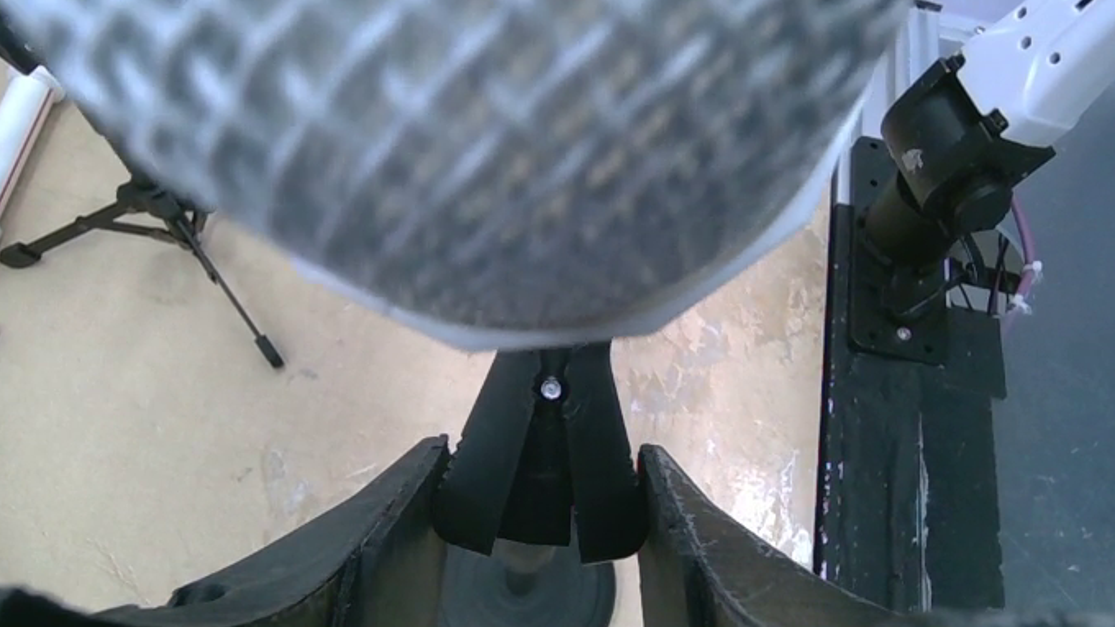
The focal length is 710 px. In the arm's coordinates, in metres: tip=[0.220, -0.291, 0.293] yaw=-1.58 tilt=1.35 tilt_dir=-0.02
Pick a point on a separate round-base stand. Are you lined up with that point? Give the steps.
Separate round-base stand: pixel (522, 619)
Going straight down, the gripper lands at: (545, 458)
Offset right in the image ≈ -0.009 m
Offset up in the image ≈ 0.003 m
Image right, in the arm's axes = (cos(yaw), sin(yaw)) = (cos(-1.58), sin(-1.58)) = (-0.009, -1.000)
Image up, in the arm's axes = (-sin(yaw), cos(yaw)) = (1.000, -0.009)
Move = offset right × image right + offset up × image up = -0.009 × (-0.009, -1.000) + 0.003 × (1.000, -0.009) = (0.003, 0.009) m
New position = tip + move = (0.220, -0.291) + (0.003, 0.009) = (0.223, -0.282) m
Length of the move = √(0.003² + 0.009²) = 0.009 m
Lined up (within 0.02 m)? 0.009 < 0.02, so yes
